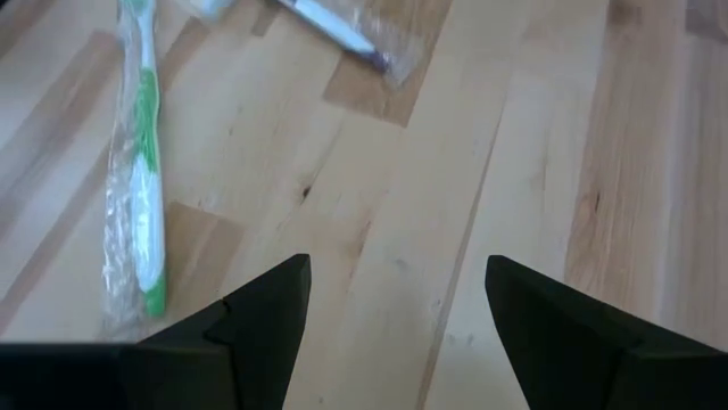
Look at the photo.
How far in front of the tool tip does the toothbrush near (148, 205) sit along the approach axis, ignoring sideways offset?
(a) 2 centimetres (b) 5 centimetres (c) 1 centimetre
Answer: (b)
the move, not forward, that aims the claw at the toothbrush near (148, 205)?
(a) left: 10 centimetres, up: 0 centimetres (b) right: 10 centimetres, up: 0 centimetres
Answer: (a)
